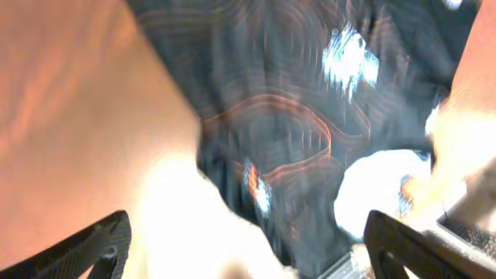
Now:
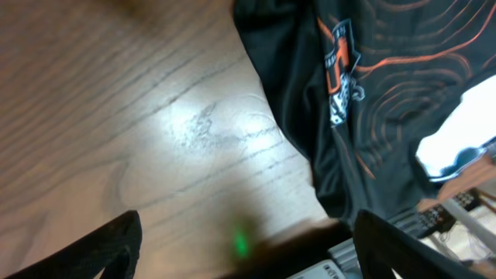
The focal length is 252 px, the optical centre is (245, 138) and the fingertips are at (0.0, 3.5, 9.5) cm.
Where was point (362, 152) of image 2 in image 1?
[290, 221]
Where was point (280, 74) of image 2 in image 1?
[223, 185]
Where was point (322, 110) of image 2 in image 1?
[253, 200]
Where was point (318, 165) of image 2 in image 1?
[265, 234]
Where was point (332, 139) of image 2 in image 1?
[266, 216]
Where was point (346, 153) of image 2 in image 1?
[278, 223]
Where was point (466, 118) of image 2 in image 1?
[355, 184]
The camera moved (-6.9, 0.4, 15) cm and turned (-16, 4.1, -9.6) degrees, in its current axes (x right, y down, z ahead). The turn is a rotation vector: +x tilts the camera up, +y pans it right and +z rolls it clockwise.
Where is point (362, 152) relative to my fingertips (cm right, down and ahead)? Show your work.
In image 1: (290, 221)
Lens distortion: small
With the camera's turn undone = (290, 221) rotated by (16, -4.1, 9.6) degrees = (262, 152)
Disparity in x = 262 − 362 = -100 px
Pixels from centre = 262 − 245 = 17 px
Depth = (focal length × move right − pixels from centre × move ahead) / disparity = (252 × (-6.9) − 17 × 15) / (-100) = (-1738.8 − 255) / (-100) = -1993.8 / (-100) = 19.9 cm
Right of the camera = (x − centre x) × depth / focal length = (362 − 245) × 19.9 / 252 = 9.2 cm
Down from the camera = (y − centre y) × depth / focal length = (152 − 138) × 19.9 / 252 = 1.1 cm
Offset = (right, down, depth) − fingertips = (9.2, 1.1, 19.9) − (0.0, 3.5, 9.5) = (9.2, -2.4, 10.4) cm
Would closing now pinch that exact spot? no
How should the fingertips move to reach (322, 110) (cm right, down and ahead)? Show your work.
In image 1: (253, 200)
Lens distortion: small
With the camera's turn undone = (253, 200) rotated by (16, -4.1, 9.6) degrees = (231, 128)
Disparity in x = 231 − 322 = -91 px
Pixels from centre = 231 − 245 = -14 px
Depth = (focal length × move right − pixels from centre × move ahead) / disparity = (252 × (-6.9) − (-14) × 15) / (-91) = (-1738.8 − (-210)) / (-91) = -1528.8 / (-91) = 16.8 cm
Right of the camera = (x − centre x) × depth / focal length = (322 − 245) × 16.8 / 252 = 5.1 cm
Down from the camera = (y − centre y) × depth / focal length = (110 − 138) × 16.8 / 252 = -1.9 cm
Offset = (right, down, depth) − fingertips = (5.1, -1.9, 16.8) − (0.0, 3.5, 9.5) = (5.1, -5.4, 7.3) cm
Would closing now pinch that exact spot? no
